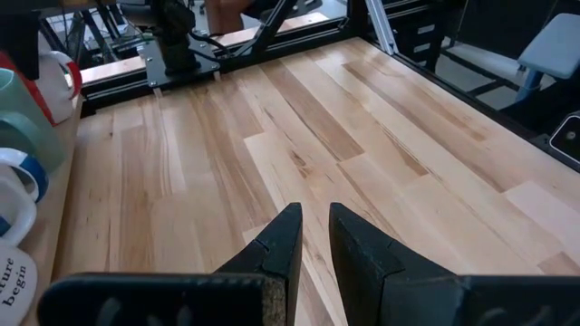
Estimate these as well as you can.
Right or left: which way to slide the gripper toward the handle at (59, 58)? left
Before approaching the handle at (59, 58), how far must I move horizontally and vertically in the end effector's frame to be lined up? left 31.5 centimeters, up 5.8 centimeters
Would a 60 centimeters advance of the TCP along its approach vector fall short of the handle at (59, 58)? nope
